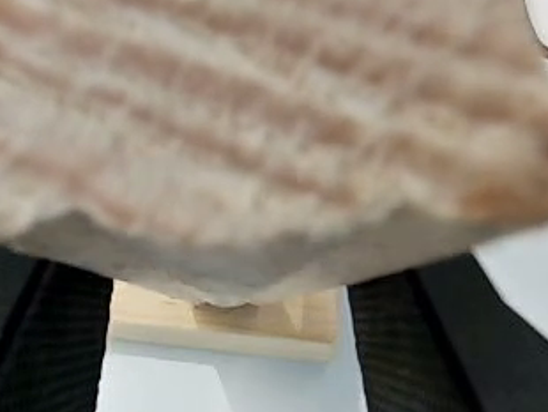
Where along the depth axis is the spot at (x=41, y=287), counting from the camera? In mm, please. About 64 mm
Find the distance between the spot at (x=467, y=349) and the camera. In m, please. About 0.06 m
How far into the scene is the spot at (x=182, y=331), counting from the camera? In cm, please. About 24 cm
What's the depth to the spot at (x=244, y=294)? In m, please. About 0.07 m
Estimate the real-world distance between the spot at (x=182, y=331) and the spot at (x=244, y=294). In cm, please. About 18 cm
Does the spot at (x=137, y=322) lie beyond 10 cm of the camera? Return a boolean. True
